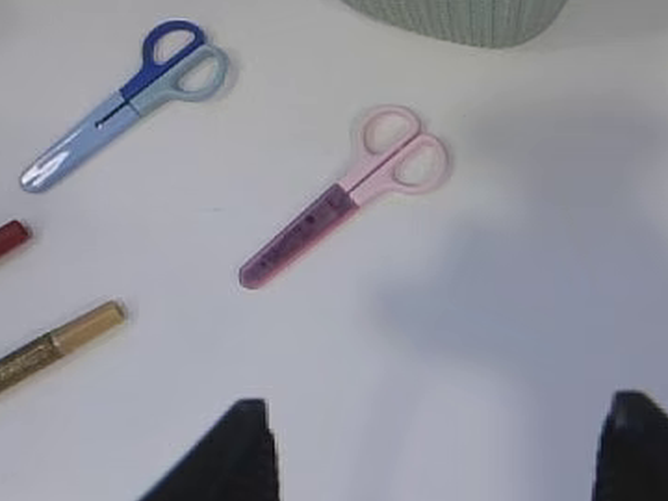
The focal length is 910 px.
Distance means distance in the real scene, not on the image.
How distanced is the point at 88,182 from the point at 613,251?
273 millimetres

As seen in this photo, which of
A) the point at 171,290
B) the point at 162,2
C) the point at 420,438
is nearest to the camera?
the point at 420,438

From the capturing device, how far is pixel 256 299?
461 mm

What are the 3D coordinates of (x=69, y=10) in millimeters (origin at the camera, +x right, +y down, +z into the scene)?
(-145, -134, 526)

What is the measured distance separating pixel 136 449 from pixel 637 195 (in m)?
0.273

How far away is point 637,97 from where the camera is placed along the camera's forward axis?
18.02 inches

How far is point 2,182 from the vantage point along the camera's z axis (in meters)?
0.502

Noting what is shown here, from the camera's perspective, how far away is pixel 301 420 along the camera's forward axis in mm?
441

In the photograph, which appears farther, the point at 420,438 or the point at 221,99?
the point at 221,99

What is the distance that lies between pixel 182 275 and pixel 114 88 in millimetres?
114

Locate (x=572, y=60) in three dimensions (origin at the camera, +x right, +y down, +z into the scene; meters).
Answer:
(0.126, -0.101, 0.470)

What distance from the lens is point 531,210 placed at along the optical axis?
17.74 inches

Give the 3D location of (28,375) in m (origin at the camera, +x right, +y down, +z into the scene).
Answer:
(-0.146, 0.060, 0.466)

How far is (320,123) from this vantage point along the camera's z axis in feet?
1.583

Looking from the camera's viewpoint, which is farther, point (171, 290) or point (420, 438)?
point (171, 290)

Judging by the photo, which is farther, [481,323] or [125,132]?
[125,132]

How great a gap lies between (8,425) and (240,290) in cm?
12.6

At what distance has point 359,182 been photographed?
18.30 inches

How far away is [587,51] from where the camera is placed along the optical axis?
0.469m

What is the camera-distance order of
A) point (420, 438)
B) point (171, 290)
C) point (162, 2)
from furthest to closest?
point (162, 2)
point (171, 290)
point (420, 438)

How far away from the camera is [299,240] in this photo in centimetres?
46.0

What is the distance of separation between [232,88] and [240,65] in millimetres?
14

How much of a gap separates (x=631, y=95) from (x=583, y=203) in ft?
0.213
